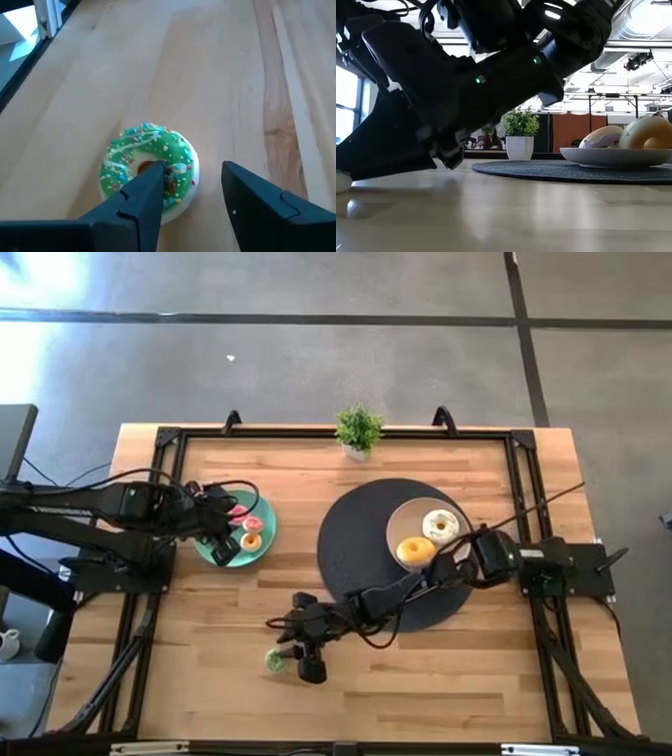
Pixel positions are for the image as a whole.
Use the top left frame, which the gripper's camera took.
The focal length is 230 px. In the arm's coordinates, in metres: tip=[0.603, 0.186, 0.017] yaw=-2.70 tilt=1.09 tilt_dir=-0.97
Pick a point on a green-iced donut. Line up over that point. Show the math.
Green-iced donut: pixel (177, 152)
Going straight down, the gripper lands at: (196, 170)
Offset right in the picture ≈ -0.006 m
Offset up in the picture ≈ 0.007 m
Picture right, in the arm's axes = (cos(yaw), sin(yaw)) = (cos(-2.70), sin(-2.70)) = (-0.904, -0.427)
Picture up, in the arm's axes = (-sin(yaw), cos(yaw)) = (0.427, -0.904)
Move = offset right × picture right + offset up × picture up = -0.006 × (-0.904, -0.427) + 0.007 × (0.427, -0.904) = (0.008, -0.004) m
Goal = tip + move = (0.603, 0.186) + (0.008, -0.004) = (0.611, 0.182) m
Distance to move = √(0.008² + (-0.004)²) = 0.009 m
Lined up to begin with (within 0.02 m)? 0.009 < 0.02, so yes
